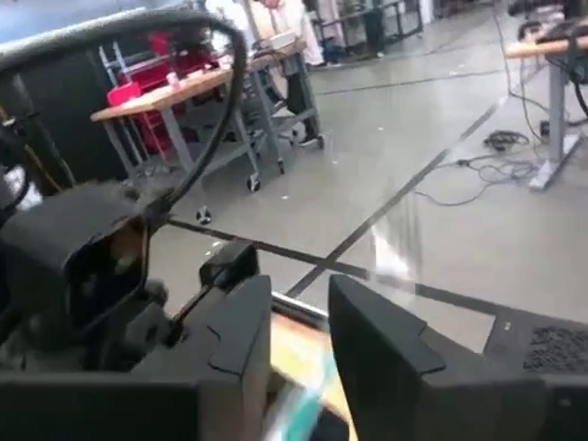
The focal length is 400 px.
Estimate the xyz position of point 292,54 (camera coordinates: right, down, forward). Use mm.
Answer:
(-24, -1474, 3536)

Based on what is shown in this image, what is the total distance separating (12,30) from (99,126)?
4.186 ft

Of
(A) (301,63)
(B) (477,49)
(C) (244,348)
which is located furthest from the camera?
(B) (477,49)

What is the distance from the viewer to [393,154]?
10.656 feet

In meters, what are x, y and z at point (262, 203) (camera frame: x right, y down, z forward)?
(-0.253, -0.131, 3.129)

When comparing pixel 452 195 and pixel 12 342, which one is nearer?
pixel 12 342

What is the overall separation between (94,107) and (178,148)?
1.612 meters

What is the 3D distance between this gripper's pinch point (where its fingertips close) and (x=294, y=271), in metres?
2.108

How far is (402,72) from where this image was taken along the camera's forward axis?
4842mm

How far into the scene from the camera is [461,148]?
297.9 cm

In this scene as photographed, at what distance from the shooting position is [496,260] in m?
1.886

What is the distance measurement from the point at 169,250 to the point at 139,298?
2.809 meters

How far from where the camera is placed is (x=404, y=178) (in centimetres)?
282.5

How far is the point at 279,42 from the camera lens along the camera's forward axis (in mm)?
3410

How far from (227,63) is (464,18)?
12.698 feet

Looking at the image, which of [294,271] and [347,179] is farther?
[347,179]

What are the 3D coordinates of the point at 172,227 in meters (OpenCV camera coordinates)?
(-1.007, 0.055, 3.200)

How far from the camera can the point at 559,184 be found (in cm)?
227.8

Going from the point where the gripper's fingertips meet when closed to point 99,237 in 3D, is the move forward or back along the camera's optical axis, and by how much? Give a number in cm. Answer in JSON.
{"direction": "forward", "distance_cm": 3.9}

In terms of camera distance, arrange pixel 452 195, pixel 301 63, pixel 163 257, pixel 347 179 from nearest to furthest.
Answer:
pixel 452 195 < pixel 163 257 < pixel 347 179 < pixel 301 63

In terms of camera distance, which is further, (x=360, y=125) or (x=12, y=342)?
(x=360, y=125)

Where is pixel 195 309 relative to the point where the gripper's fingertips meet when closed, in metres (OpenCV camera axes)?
(-0.052, 0.026, 0.090)

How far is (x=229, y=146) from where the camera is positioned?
11.070 feet

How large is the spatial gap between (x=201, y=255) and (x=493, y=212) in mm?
1772

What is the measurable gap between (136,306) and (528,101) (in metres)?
3.879

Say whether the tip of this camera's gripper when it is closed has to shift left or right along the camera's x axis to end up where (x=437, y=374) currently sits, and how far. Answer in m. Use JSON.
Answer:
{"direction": "right", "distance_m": 0.019}

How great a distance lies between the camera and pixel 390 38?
5413 millimetres
